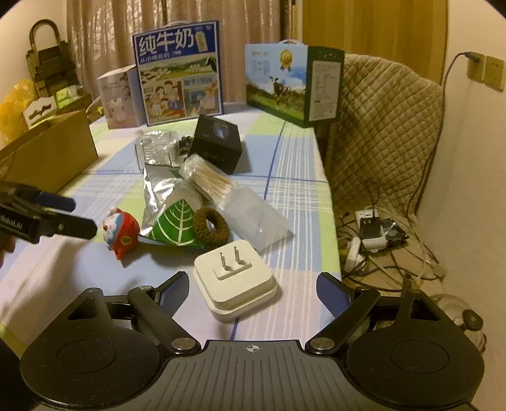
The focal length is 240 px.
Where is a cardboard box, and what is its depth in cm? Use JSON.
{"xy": [294, 82], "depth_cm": 47.8}
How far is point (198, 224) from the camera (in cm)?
24.2
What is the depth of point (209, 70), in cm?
52.7
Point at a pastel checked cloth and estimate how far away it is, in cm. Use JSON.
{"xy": [280, 163], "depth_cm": 40.4}
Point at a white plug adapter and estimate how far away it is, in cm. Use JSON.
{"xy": [234, 280], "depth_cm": 19.2}
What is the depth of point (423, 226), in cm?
71.1
